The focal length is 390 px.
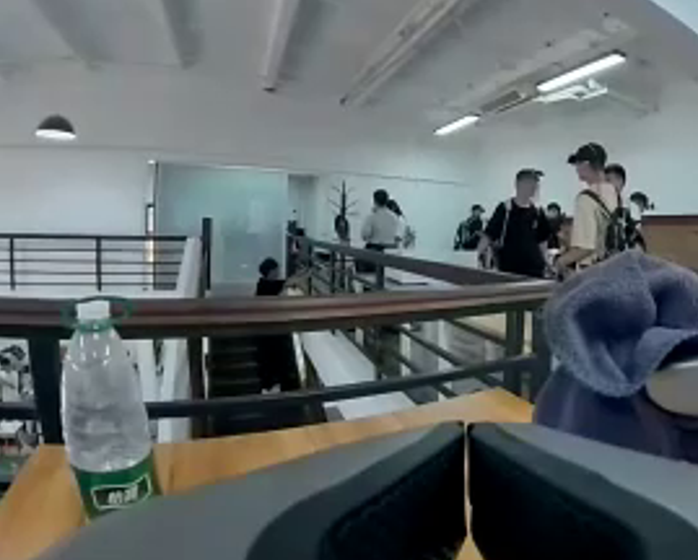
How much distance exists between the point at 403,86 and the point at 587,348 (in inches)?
223.92

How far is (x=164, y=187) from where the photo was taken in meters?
5.281

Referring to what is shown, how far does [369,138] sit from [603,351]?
18.940 ft

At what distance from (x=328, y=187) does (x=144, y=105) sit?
2750 millimetres

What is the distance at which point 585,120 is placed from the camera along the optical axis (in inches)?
168.10

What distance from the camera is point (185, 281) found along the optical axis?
4.638 meters

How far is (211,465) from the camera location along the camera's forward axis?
649mm

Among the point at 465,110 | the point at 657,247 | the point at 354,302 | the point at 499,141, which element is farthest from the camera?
the point at 499,141

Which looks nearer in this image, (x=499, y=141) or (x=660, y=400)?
(x=660, y=400)

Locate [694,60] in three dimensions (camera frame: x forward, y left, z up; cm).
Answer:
(131.1, -173.2, 113.1)

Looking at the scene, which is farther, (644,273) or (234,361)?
(234,361)

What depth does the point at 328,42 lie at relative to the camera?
4339 millimetres

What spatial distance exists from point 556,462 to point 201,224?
583.6 cm

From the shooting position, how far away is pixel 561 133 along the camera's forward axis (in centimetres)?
454.3

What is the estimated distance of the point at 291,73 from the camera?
5184 millimetres

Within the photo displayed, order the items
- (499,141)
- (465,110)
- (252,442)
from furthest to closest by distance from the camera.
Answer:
(499,141) → (465,110) → (252,442)

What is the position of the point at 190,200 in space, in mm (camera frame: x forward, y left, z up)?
(5399, 2206, 1042)

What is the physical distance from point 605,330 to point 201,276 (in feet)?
18.099

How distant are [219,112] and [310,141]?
1.312 m

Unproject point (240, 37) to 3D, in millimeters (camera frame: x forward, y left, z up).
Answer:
(4381, 1472, 2907)

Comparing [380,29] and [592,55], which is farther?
[380,29]

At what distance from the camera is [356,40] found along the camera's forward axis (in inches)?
165.86

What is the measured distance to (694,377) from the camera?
108mm
